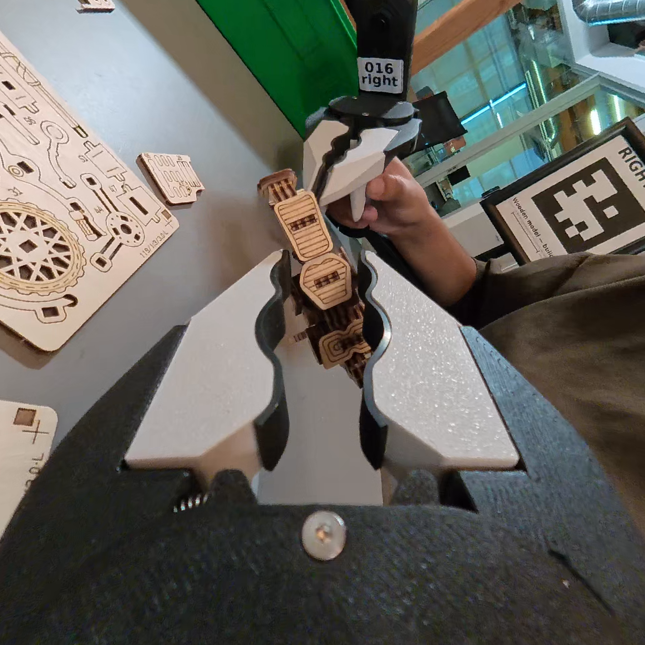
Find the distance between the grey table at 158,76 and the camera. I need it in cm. 21.2
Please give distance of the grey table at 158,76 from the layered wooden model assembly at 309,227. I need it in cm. 17.0
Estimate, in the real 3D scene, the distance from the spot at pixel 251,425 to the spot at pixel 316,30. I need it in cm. 38.6
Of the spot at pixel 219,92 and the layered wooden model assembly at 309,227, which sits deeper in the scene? spot at pixel 219,92
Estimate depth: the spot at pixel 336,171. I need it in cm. 22.7
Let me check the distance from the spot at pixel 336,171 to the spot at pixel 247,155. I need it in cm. 8.9
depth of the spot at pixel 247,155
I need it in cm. 27.4
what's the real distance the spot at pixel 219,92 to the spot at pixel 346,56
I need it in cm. 14.8
